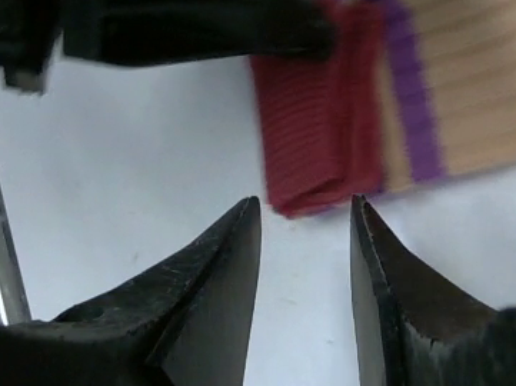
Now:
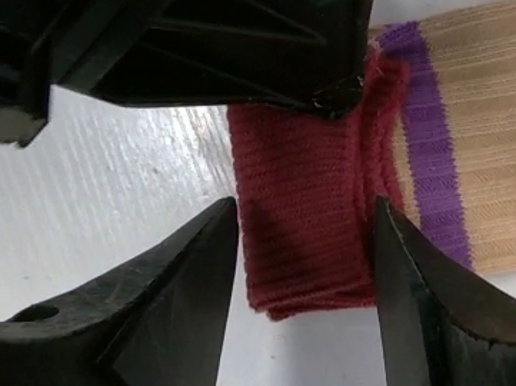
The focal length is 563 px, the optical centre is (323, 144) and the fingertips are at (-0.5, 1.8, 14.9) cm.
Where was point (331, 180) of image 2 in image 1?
[323, 104]
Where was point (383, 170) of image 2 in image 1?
[366, 93]
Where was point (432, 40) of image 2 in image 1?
out of view
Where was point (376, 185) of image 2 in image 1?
[360, 105]
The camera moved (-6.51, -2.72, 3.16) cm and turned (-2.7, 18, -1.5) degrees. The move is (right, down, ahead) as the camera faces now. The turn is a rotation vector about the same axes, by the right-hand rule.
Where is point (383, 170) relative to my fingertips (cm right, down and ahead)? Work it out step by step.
In image 1: (366, 93)
Lens distortion: small
With the camera's turn undone = (366, 93) rotated by (2.7, -18, 1.5) degrees = (188, 63)
Shift in x = 188 − 383 = -195 px
Pixels from centre = 188 − 323 = -135 px
Depth = (focal length × move right − pixels from centre × move ahead) / shift = (563 × (-6.51) − (-135) × 3.16) / (-195) = (-3665.13 − (-426.6)) / (-195) = -3238.53 / (-195) = 16.6 cm
Right of the camera = (x − centre x) × depth / focal length = (383 − 323) × 16.6 / 563 = 1.8 cm
Down from the camera = (y − centre y) × depth / focal length = (170 − 144) × 16.6 / 563 = 0.8 cm
Offset = (right, down, depth) − fingertips = (1.8, 0.8, 16.6) − (-0.5, 1.8, 14.9) = (2.3, -1.0, 1.7) cm
Between the fingers? no
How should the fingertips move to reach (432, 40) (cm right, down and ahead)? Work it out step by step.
In image 1: out of view, so can't triangulate
Depth by eye ≈ 16.3 cm
Right of the camera = (x − centre x) × depth / focal length = (432 − 323) × 16.3 / 563 = 3.2 cm
Down from the camera = (y − centre y) × depth / focal length = (40 − 144) × 16.3 / 563 = -3.0 cm
Offset = (right, down, depth) − fingertips = (3.2, -3.0, 16.3) − (-0.5, 1.8, 14.9) = (3.7, -4.8, 1.4) cm
Between the fingers? no
